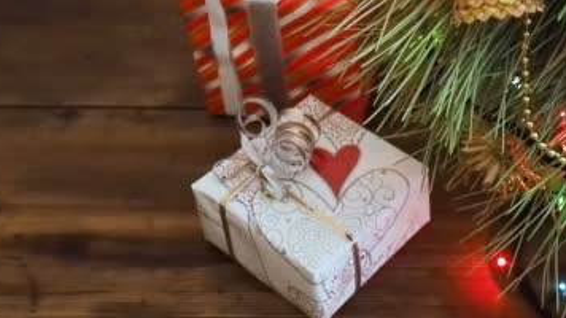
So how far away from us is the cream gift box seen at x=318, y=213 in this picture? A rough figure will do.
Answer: Roughly 1.1 metres
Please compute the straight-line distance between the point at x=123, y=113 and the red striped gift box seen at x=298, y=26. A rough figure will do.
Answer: Roughly 0.2 metres
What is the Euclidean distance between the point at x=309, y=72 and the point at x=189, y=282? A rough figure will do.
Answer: Roughly 0.2 metres
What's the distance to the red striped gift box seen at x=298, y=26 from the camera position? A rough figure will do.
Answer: Roughly 1.2 metres
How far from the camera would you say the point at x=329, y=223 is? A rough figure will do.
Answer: Roughly 1.1 metres
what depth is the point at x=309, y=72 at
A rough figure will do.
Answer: Roughly 1.2 metres
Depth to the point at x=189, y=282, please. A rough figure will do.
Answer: Roughly 1.2 metres
